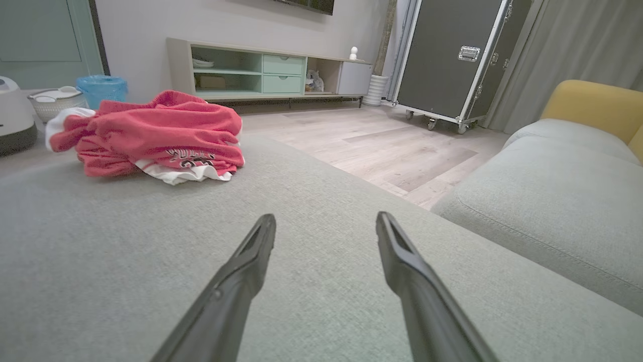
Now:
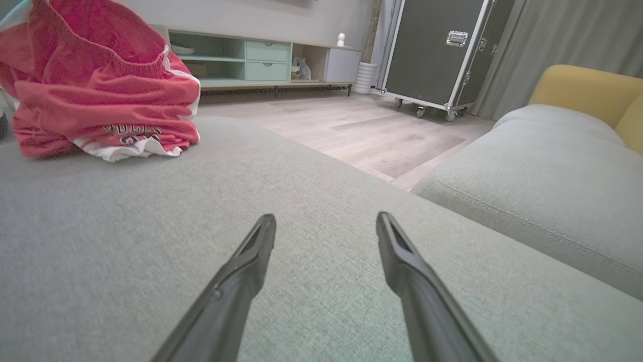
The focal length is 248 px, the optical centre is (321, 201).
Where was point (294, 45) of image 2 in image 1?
[309, 59]
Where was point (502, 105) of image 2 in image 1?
[513, 118]
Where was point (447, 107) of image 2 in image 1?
[458, 120]
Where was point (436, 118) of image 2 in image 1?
[447, 130]
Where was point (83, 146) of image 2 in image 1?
[145, 167]
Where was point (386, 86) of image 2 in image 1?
[397, 99]
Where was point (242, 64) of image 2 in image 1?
[259, 77]
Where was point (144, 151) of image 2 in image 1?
[202, 176]
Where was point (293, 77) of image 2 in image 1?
[307, 89]
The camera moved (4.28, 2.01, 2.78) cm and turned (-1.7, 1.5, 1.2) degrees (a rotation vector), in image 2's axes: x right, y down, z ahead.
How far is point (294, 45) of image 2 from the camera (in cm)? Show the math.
In image 1: (309, 59)
Lens distortion: small
With the camera's turn undone = (309, 59) rotated by (1.7, -1.5, -1.2) degrees = (299, 49)
Parallax in x = 299 - 294 = 5 px, too small to triangulate
Estimated depth ≈ 247.4 cm
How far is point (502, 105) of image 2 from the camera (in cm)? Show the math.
In image 1: (513, 118)
Lens distortion: small
With the camera's turn undone = (513, 118) rotated by (1.7, -1.5, -1.2) degrees = (503, 108)
Parallax in y = 108 - 105 = 3 px, too small to triangulate
Estimated depth ≈ 282.9 cm
